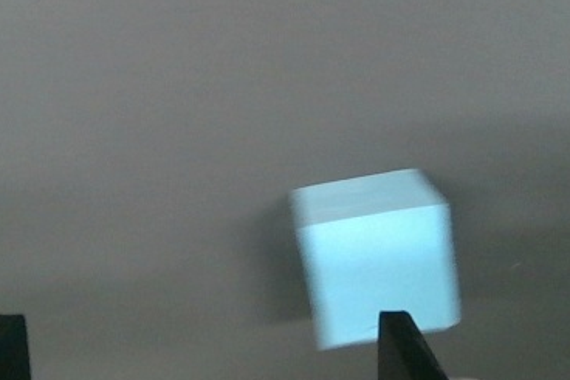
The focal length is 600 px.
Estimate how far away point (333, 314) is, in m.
0.272
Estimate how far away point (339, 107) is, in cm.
31.1
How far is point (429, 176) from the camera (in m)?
0.316
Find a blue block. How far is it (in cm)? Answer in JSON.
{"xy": [374, 234], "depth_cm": 26.5}
